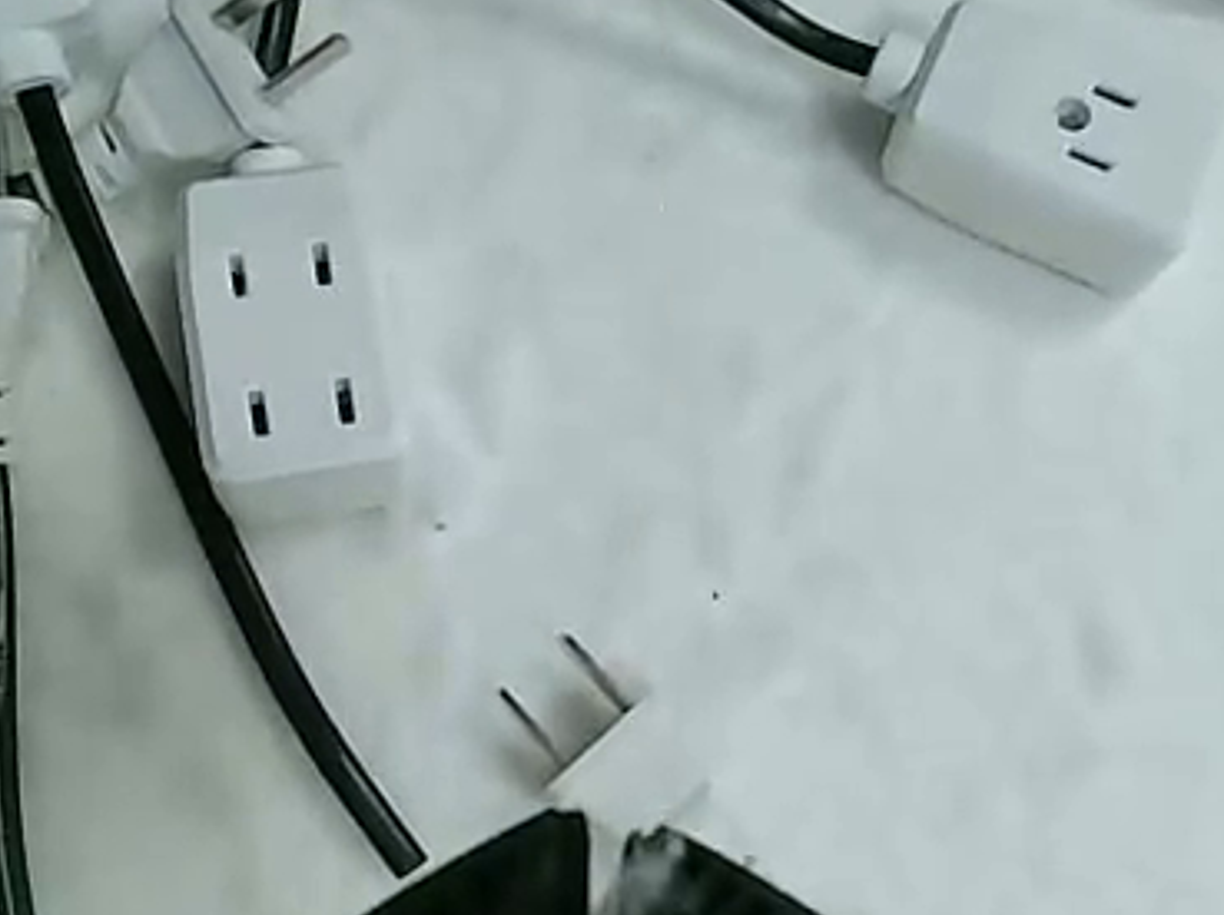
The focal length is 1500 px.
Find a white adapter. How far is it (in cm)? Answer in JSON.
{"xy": [1063, 147], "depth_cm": 23.2}
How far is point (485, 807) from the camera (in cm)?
22.3
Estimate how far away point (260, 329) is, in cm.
21.5
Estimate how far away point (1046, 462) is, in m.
0.242
